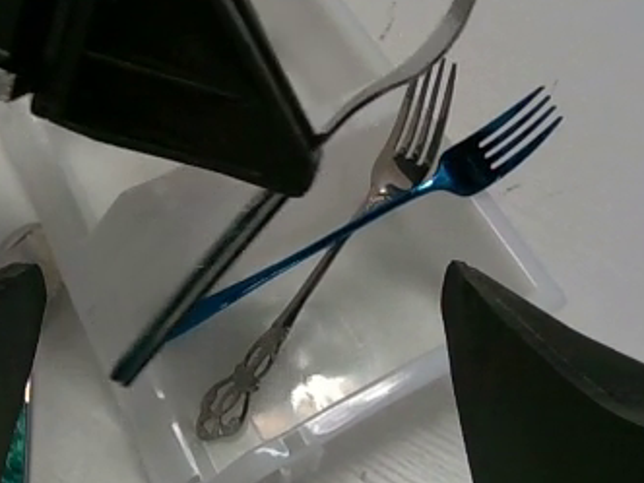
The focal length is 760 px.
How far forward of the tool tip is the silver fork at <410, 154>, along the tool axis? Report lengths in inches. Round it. Approx. 6 in
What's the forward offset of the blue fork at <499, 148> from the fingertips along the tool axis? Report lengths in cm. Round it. Approx. 14 cm
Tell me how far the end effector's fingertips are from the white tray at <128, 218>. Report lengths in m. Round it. Approx. 0.19 m
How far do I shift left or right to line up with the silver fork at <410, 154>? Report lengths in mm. Right by 66 mm
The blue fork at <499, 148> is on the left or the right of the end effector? Right
